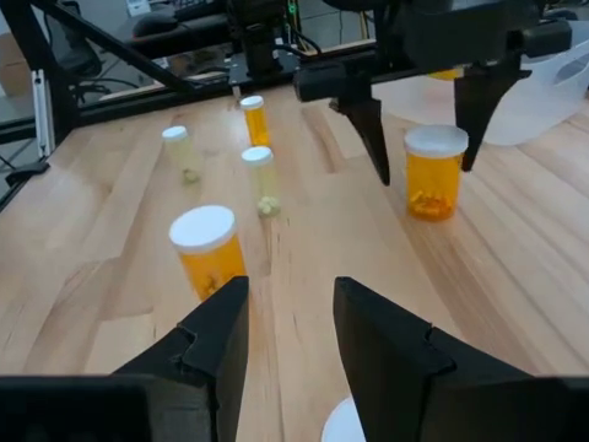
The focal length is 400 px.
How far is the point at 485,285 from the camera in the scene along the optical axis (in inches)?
10.78

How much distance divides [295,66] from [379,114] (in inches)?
17.05

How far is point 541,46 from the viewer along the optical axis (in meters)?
0.278

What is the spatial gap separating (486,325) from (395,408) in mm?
202

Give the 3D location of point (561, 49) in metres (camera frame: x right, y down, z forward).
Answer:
(0.179, -0.115, 0.283)

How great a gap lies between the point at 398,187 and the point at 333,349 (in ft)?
0.616

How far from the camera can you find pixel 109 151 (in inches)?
22.28

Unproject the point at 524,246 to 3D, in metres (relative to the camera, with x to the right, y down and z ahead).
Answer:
(0.164, 0.018, 0.298)

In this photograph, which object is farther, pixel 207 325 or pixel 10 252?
pixel 10 252

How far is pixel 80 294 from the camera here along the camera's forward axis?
321 mm

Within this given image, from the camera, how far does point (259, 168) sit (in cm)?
34.0

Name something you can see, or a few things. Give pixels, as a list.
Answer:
- clear bin (556, 74)

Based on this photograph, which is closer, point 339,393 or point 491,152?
point 339,393

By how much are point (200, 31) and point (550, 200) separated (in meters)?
0.912

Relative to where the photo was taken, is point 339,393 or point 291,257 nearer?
point 339,393

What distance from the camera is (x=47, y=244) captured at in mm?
390

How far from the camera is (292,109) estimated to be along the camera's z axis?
0.585 meters

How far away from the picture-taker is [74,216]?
0.429 metres
